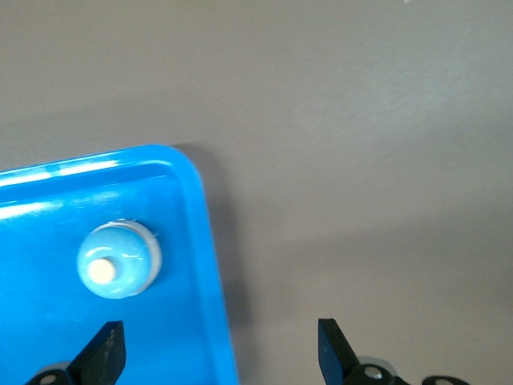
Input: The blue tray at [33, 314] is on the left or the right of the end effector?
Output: Left
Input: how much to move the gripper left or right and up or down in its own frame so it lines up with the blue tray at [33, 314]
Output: Left 18.1 cm and down 5.6 cm
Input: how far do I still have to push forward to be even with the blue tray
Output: About 13.3 cm
